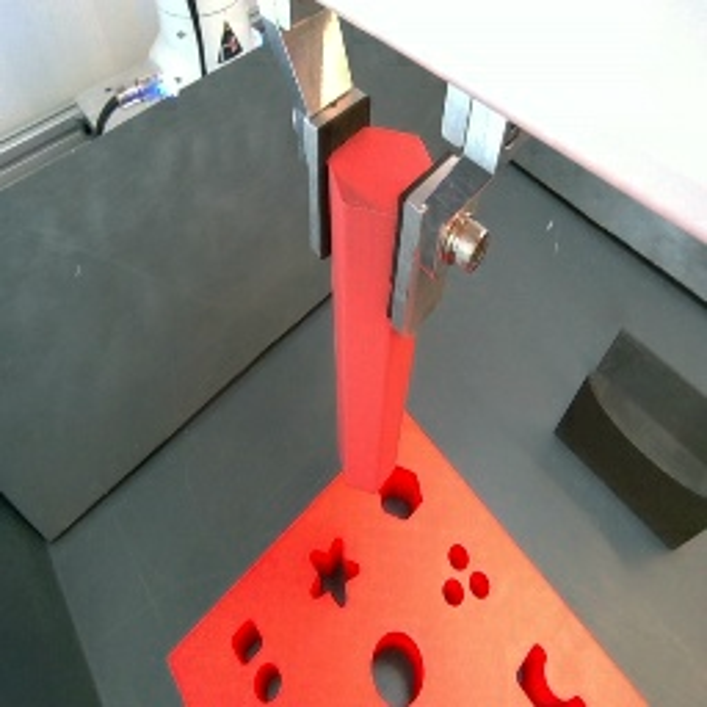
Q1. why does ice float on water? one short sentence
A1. Ice floats because it is less dense than liquid water.

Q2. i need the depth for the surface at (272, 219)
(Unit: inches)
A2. It's roughly 17.7 inches from the lens.

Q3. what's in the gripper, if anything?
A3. It's holding a long red hexagonal peg.

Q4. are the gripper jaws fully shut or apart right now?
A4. The jaws are partly open, closed around an object rather than fully shut.

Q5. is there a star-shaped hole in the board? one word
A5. Yes

